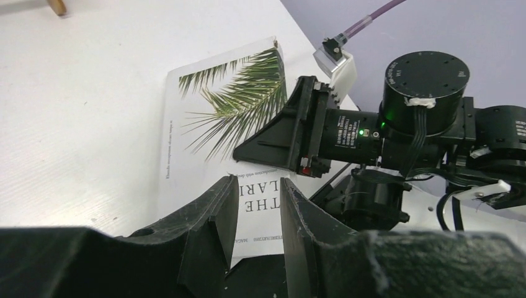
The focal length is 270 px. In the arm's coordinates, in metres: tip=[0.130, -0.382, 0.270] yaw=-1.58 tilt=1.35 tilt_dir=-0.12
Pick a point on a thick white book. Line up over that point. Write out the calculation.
Thick white book: at (225, 94)
Where the gripper would land: (178, 236)
Offset right in the image ≈ 0.019 m
Offset up in the image ≈ 0.171 m
Image right, in the arm's axes = (cos(yaw), sin(yaw)) = (cos(-1.58), sin(-1.58)) = (-0.009, -1.000)
Image up, in the arm's axes = (-sin(yaw), cos(yaw)) = (1.000, -0.009)
Move = offset right · image right + offset up · image up = 0.019 · (-0.009, -1.000) + 0.171 · (1.000, -0.009) = (0.171, -0.021) m
New position = tip + move = (0.130, -0.382) + (0.171, -0.021) = (0.301, -0.403) m
Length of the move = √(0.171² + (-0.021)²) = 0.172 m
Lined up to begin with (within 0.02 m)? 0.172 ≥ 0.02, so no
